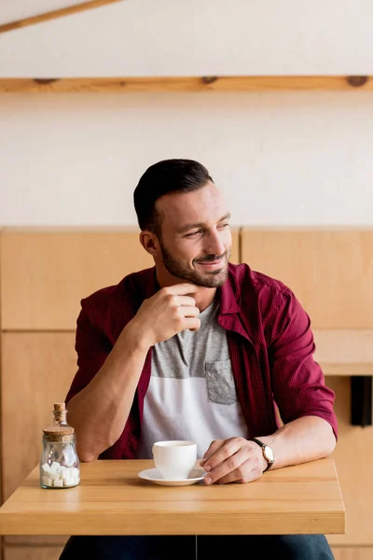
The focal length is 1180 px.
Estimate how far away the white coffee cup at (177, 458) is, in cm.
238.9
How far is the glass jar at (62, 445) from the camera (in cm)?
239.1
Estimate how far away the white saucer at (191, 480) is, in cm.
241.0
